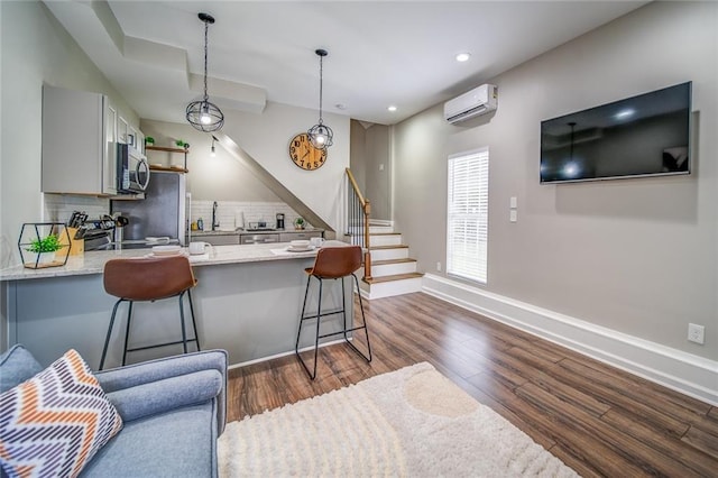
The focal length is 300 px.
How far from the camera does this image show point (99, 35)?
2465 mm

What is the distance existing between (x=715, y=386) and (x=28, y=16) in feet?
17.1

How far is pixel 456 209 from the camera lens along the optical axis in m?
4.28

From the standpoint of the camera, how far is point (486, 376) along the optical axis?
235 cm

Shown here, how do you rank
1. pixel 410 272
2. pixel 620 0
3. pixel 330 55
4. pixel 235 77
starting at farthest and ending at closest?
pixel 410 272
pixel 235 77
pixel 330 55
pixel 620 0

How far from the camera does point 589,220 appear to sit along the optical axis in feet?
9.04

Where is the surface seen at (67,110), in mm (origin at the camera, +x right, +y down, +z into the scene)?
(-2175, -960, 2227)

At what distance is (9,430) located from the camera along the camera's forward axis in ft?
2.71

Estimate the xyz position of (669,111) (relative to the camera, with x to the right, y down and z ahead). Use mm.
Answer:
(2267, -931, 2178)

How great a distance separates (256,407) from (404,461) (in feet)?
3.30

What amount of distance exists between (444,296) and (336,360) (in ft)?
7.47

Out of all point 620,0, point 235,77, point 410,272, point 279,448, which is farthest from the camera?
point 410,272

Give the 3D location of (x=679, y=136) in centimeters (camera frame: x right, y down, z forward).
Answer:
(229, -74, 213)

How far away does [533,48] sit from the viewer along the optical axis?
3.00 metres

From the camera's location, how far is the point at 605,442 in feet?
5.57

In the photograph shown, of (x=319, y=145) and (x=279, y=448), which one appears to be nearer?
(x=279, y=448)

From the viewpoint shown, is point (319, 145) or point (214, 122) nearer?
point (214, 122)

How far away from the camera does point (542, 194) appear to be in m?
3.15

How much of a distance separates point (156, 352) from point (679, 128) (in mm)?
4098

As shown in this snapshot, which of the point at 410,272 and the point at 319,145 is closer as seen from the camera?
the point at 319,145

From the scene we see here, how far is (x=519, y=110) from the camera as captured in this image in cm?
333

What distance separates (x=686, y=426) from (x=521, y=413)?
0.95 metres

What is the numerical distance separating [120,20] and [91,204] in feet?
5.69
